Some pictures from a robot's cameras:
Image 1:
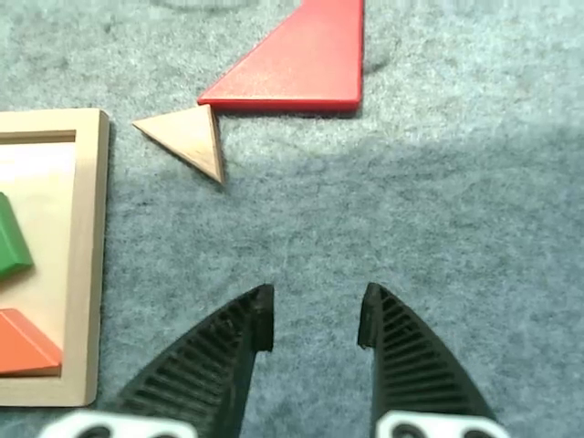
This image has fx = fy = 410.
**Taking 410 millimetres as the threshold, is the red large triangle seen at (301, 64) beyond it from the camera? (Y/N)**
N

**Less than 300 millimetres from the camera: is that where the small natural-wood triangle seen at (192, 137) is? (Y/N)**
Y

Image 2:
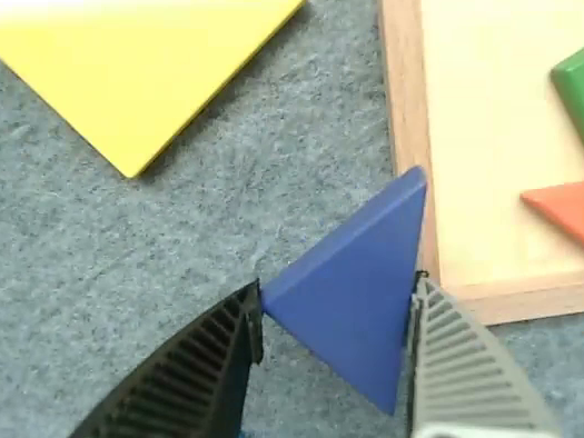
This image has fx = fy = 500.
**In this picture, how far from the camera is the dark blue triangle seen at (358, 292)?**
118 millimetres

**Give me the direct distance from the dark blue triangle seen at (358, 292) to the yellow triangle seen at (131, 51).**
83 millimetres

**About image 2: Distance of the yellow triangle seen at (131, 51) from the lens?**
129 millimetres

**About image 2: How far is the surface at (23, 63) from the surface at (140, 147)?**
35 millimetres

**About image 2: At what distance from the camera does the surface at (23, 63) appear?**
131 millimetres

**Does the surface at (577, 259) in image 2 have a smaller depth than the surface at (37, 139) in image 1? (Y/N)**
Y

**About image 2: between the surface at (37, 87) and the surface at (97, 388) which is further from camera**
The surface at (97, 388)

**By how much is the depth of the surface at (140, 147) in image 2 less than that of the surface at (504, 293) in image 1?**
24 millimetres

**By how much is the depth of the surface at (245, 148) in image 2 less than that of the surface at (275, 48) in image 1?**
28 millimetres

